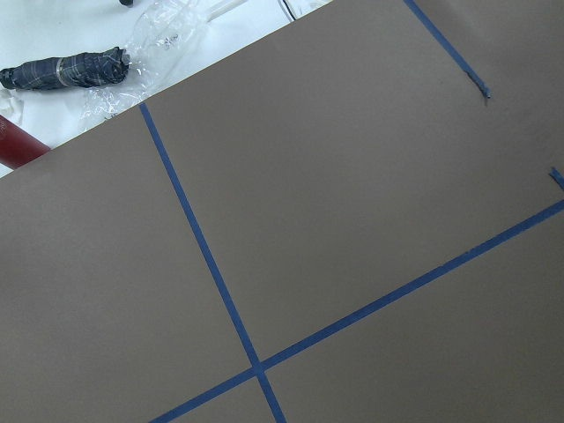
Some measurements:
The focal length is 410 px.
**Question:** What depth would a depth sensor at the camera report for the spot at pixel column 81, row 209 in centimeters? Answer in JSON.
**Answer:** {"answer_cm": 55.3}

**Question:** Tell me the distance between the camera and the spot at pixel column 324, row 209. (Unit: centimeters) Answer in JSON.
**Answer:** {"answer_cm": 50.0}

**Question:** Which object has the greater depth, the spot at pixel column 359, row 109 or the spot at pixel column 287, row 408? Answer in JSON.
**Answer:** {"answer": "spot at pixel column 359, row 109"}

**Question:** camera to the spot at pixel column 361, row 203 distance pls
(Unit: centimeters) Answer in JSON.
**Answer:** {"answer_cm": 49.5}

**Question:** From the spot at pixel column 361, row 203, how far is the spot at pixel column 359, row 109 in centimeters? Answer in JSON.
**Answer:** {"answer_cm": 12.9}

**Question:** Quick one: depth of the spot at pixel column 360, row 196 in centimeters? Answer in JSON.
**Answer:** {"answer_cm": 49.7}

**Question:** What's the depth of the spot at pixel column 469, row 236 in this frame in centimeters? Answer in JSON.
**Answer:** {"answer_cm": 46.4}

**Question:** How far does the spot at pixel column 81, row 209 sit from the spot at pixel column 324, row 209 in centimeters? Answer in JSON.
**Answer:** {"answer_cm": 32.7}

